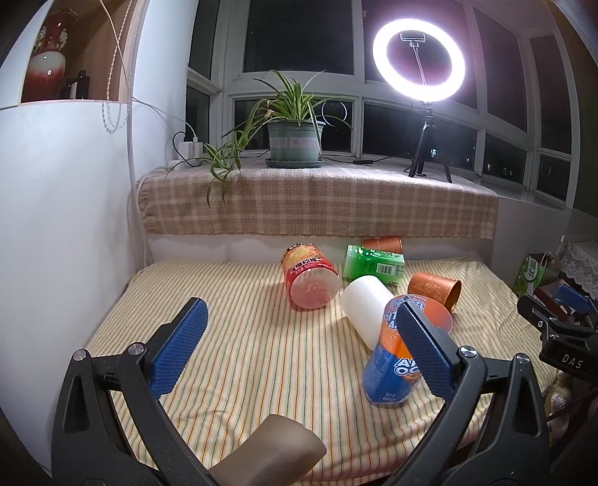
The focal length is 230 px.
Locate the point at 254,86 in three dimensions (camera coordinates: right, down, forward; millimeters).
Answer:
(-233, -774, 991)

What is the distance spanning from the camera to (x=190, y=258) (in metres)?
0.512

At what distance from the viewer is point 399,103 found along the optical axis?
3.376 ft

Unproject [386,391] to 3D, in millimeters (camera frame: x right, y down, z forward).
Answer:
(87, 155, 180)

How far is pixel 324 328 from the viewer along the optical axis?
0.327 metres

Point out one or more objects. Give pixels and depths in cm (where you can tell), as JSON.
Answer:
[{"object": "ring light", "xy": [418, 71]}, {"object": "orange-and-blue cup", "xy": [392, 359], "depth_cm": 16.7}, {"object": "striped bed", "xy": [243, 336], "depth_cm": 30.4}, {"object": "white cup", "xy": [368, 305], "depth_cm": 28.3}, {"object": "green cup", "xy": [373, 263], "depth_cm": 41.4}, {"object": "potted plant", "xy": [295, 142], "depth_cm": 51.0}]

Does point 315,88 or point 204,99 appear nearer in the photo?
point 204,99

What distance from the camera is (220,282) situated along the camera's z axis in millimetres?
428

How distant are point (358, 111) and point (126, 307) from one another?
1.250m

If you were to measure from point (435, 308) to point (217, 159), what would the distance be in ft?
1.364

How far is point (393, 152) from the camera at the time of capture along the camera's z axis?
3.833 feet

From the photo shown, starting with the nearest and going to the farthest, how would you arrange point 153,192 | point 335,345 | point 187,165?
1. point 335,345
2. point 153,192
3. point 187,165

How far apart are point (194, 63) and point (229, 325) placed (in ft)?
3.650

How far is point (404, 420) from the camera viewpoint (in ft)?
0.568

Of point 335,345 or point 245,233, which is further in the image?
point 245,233

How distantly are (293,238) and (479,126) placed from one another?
1495 mm

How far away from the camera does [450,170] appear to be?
1.192m

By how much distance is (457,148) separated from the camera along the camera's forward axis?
115.0 cm
